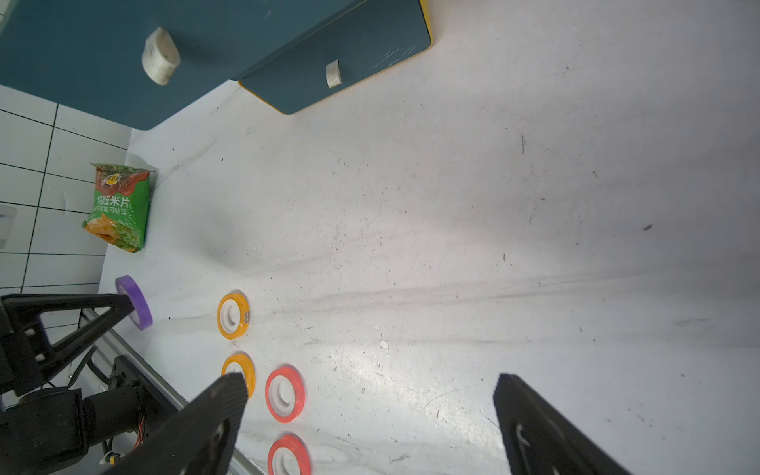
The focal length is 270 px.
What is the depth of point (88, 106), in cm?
15.9
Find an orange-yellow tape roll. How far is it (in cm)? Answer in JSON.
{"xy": [230, 333], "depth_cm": 34.7}
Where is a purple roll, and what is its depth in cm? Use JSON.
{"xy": [141, 317], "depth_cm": 23.6}
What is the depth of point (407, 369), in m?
0.239
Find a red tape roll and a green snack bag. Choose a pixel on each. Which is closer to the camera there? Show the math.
Red tape roll: at (286, 371), depth ≈ 30.1 cm
Green snack bag: at (117, 220), depth ≈ 46.3 cm
Comparison: 30.1 < 46.3
Answer: red tape roll
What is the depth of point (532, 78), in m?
0.215
